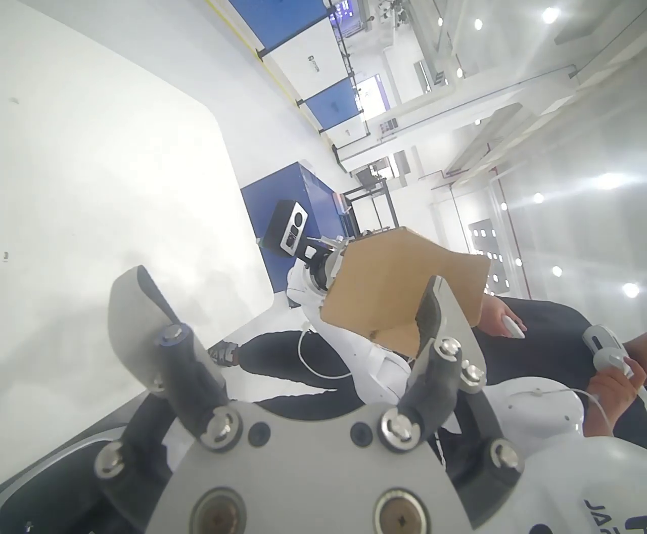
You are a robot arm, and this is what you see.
Along the viewing axis, the surface at (430, 9) lies beyond the carton at (394, 284) by 4.5 m.
From the carton at (394, 284) to the surface at (528, 256) it is 7.7 m.
The estimated depth of the surface at (500, 402) from the camera is 0.4 m.
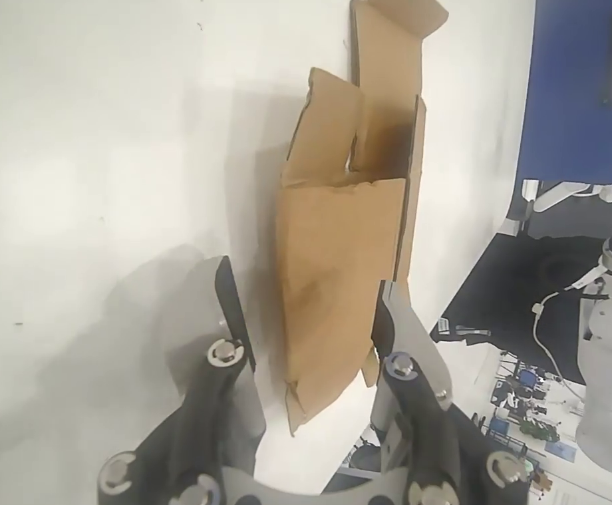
From the carton at (338, 251) to the surface at (609, 323) it is 0.4 m.
The estimated depth of the surface at (120, 2) from the camera is 0.1 m.
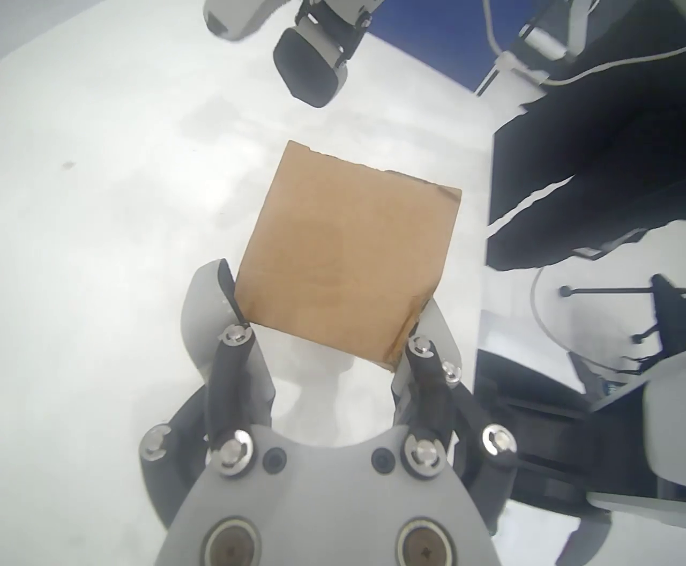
From the surface at (172, 285) to the surface at (472, 106) it is 0.5 m.
The estimated depth of the carton at (347, 256) from the camera is 0.1 m.
